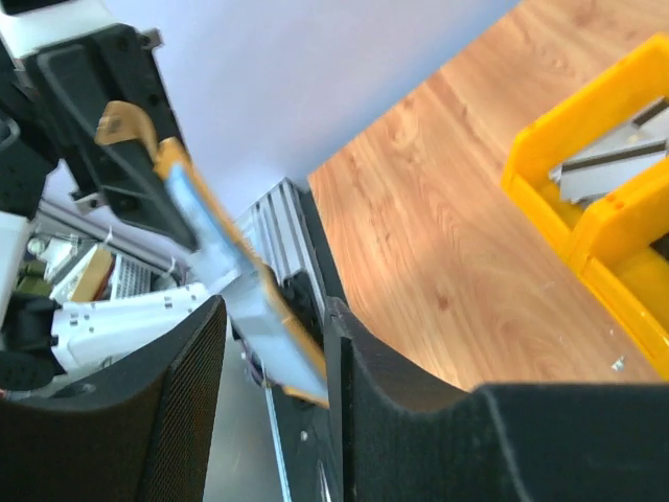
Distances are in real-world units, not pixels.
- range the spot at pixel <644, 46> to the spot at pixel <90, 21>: 45 cm
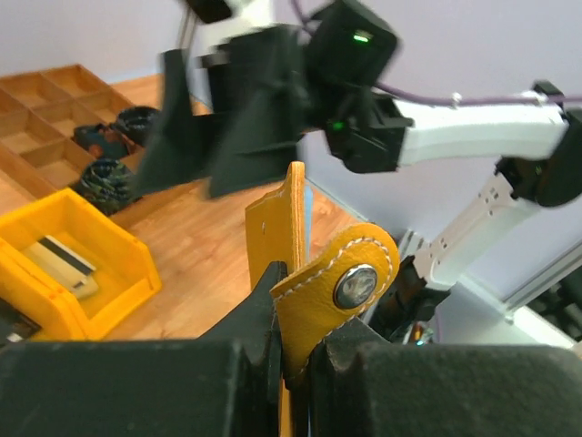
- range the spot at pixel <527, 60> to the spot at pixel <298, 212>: 77 cm
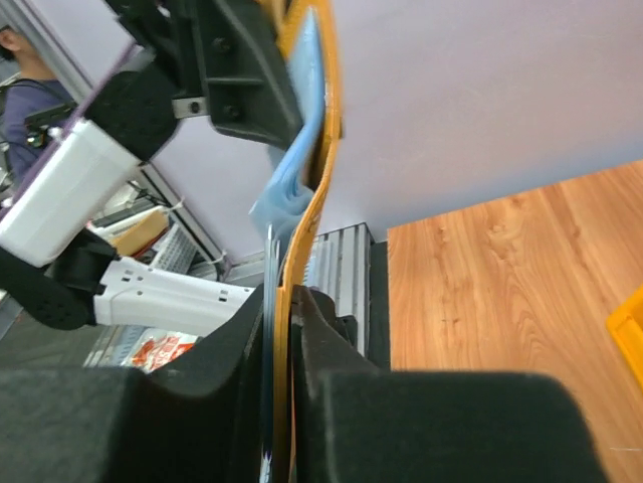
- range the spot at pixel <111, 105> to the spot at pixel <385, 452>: 32 cm
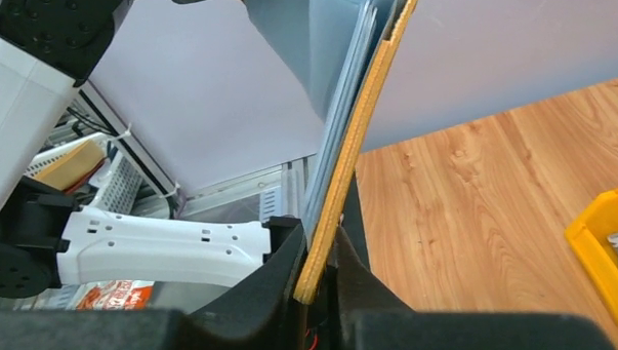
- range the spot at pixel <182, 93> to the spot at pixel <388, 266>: 41 cm
